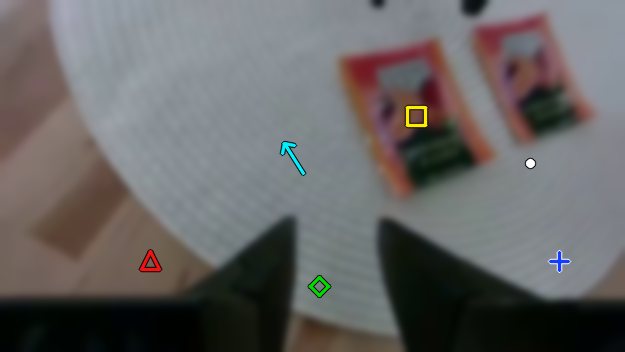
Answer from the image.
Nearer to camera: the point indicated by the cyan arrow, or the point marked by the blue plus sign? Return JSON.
{"estimate": "point indicated by the cyan arrow"}
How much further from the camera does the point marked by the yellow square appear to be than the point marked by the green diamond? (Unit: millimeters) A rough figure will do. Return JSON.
{"estimate_mm": 33}
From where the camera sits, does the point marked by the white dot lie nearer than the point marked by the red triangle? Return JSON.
{"estimate": false}
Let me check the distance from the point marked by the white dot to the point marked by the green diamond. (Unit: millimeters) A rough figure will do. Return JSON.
{"estimate_mm": 147}
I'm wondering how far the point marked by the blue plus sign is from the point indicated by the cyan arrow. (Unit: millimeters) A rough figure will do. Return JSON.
{"estimate_mm": 166}
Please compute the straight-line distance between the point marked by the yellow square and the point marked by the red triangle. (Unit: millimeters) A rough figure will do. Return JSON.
{"estimate_mm": 144}
